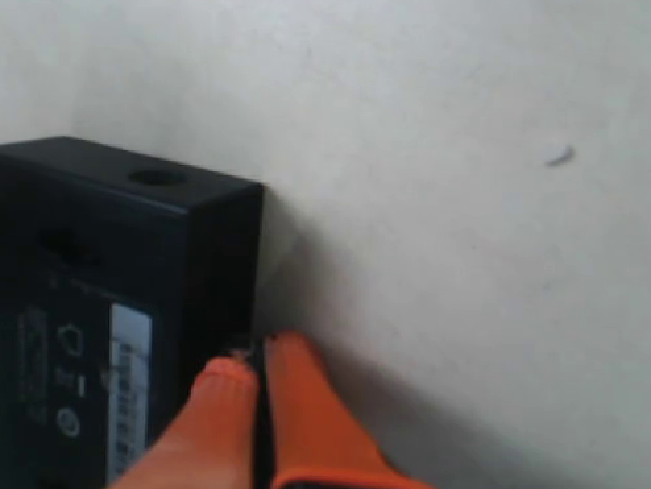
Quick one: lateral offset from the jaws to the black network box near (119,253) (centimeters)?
2.4 to the left

